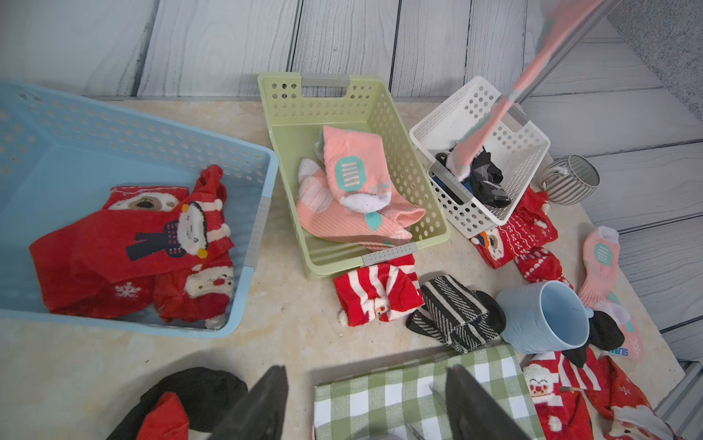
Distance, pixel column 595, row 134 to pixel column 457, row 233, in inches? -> 18.6
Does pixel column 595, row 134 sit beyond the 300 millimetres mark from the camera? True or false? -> true
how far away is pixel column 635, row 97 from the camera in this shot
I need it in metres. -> 0.531
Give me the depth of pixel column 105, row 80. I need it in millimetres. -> 357
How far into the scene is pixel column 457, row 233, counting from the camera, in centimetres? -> 45.6
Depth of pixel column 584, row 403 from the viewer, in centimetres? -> 38.5
